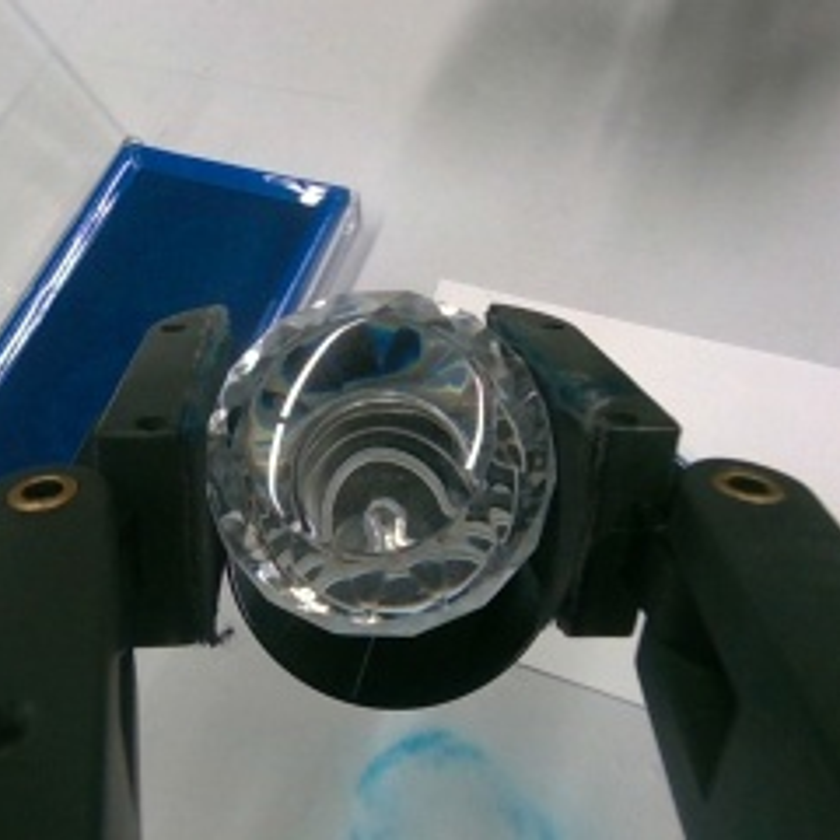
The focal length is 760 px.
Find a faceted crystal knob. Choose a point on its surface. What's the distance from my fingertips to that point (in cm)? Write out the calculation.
Where the fingertips would meet: pixel (353, 388), depth ≈ 10.8 cm
Faceted crystal knob: pixel (348, 372), depth ≈ 9.8 cm
Ahead = object depth − fingertip depth = 9.8 − 10.8 = -1.0 cm
Right of the fingertips ≈ -0.1 cm
Down from the fingertips ≈ -0.2 cm
Distance = √(ahead² + right² + down²) = √((-1.0)² + (-0.1)² + (-0.2)²) = 1.0 cm
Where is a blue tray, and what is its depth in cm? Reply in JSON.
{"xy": [197, 232], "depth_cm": 24.1}
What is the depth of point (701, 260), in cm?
22.9
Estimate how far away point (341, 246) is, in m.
0.24
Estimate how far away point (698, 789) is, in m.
0.07
